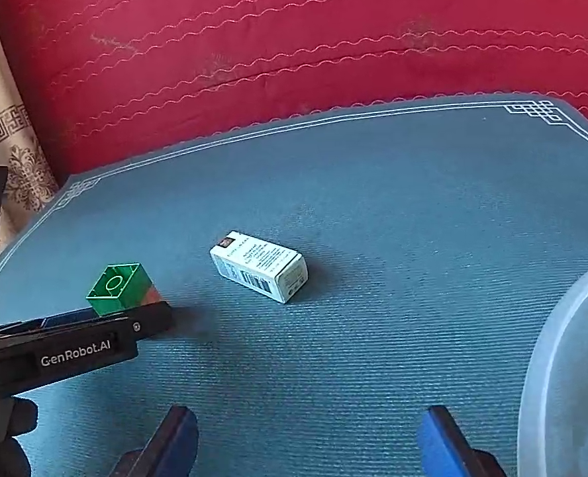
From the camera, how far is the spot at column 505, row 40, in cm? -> 50.7cm
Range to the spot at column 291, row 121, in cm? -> 53.6cm
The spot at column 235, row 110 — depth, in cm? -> 61.7cm
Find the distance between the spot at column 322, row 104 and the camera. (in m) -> 0.597m
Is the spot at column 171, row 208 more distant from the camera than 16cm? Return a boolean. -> true
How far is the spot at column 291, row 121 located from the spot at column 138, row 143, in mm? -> 287mm
